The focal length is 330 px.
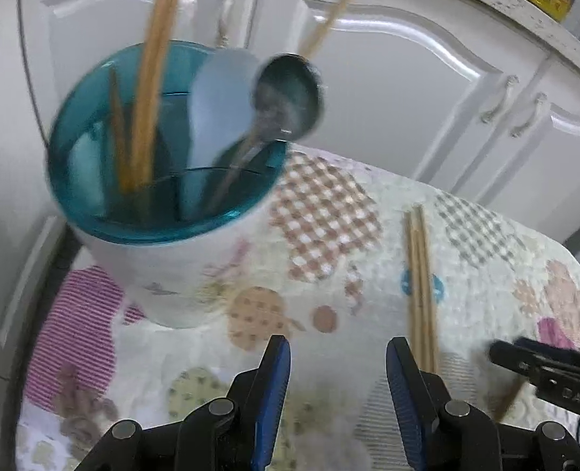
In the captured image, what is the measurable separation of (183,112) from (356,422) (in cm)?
22.3

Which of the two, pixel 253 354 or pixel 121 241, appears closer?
pixel 121 241

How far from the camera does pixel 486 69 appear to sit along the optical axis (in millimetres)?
401

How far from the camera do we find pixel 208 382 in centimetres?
18.8

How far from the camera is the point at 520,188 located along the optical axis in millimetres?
580

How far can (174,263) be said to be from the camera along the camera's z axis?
131mm

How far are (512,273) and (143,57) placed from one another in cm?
38.0

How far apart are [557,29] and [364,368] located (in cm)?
52.5

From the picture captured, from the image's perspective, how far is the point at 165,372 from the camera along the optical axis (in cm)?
18.7

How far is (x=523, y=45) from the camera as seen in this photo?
0.347 m

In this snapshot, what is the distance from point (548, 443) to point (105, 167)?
0.222 m

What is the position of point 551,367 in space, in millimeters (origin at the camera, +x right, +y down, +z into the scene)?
(163, 81, 146)

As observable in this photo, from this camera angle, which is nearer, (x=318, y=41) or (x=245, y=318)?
(x=318, y=41)

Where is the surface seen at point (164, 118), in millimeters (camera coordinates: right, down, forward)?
(-78, -72, 183)

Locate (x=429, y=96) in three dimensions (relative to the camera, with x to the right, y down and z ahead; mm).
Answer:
(214, -229, 462)

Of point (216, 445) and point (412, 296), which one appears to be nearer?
point (216, 445)

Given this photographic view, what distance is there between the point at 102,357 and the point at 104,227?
0.122 metres

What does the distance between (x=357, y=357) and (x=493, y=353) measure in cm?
10.9

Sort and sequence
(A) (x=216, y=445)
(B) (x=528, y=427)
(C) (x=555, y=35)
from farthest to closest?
(C) (x=555, y=35), (B) (x=528, y=427), (A) (x=216, y=445)

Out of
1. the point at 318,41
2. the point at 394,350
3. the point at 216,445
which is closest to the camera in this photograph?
the point at 216,445

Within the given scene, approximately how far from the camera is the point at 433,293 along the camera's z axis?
0.847ft

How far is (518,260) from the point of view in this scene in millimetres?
310

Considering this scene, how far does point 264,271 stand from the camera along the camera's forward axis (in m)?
0.246
